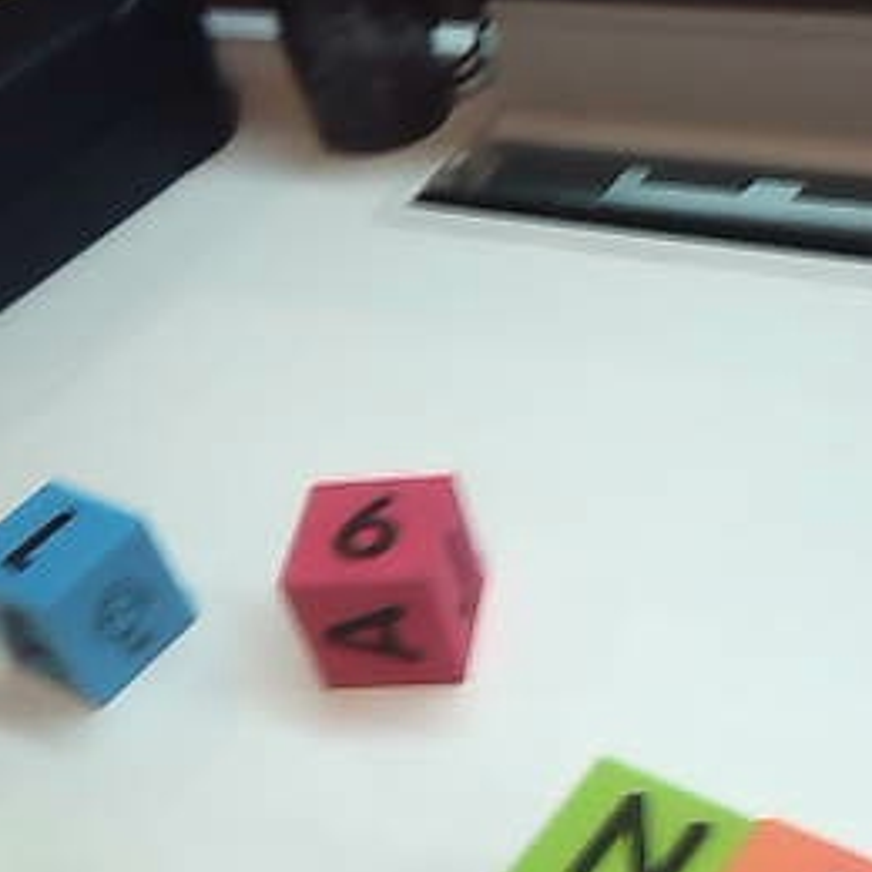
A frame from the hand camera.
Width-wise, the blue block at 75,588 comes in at 64 millimeters.
